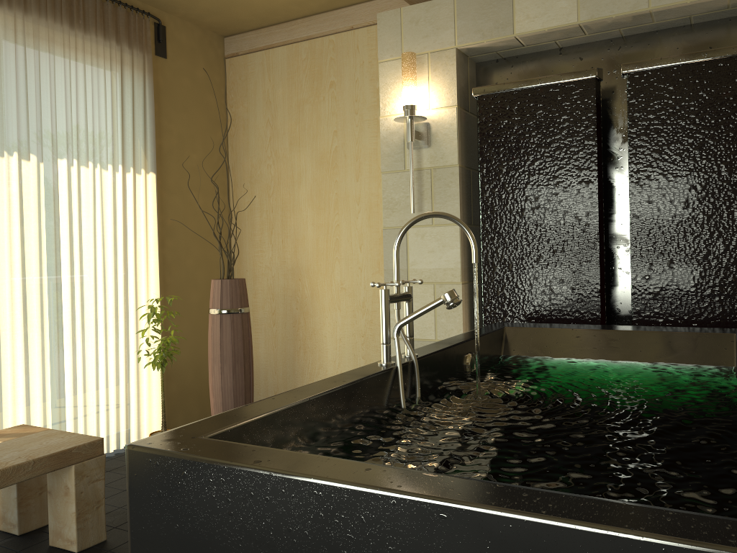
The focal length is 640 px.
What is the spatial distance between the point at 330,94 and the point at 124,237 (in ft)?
5.08

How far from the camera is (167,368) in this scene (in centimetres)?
401

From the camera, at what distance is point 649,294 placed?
2.93 meters

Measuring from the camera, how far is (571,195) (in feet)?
10.1

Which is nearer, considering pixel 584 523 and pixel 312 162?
pixel 584 523

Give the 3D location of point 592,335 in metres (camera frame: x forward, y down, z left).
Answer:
(2.62, 0.28, -0.92)

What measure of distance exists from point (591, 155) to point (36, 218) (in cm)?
276

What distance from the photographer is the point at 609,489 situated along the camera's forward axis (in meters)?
1.16

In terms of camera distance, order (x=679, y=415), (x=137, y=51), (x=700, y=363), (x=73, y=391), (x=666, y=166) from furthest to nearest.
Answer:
(x=137, y=51), (x=73, y=391), (x=666, y=166), (x=700, y=363), (x=679, y=415)

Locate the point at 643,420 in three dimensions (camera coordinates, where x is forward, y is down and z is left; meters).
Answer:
(1.64, 0.39, -0.71)

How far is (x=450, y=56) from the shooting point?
335 cm

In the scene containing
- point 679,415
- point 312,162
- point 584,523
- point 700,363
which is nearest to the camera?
point 584,523

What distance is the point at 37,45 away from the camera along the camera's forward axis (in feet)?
10.6

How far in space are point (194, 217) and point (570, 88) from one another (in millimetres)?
2479

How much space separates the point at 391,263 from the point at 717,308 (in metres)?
1.60

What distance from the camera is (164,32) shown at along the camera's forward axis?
403 cm

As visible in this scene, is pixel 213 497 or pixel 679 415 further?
pixel 679 415

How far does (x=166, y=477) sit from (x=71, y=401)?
8.63 feet

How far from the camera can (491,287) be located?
329 centimetres

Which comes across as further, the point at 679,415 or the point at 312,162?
the point at 312,162

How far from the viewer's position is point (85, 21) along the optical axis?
3498mm

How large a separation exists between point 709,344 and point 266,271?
9.26 ft

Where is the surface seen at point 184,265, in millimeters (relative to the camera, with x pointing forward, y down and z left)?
(4151, -9, 1196)
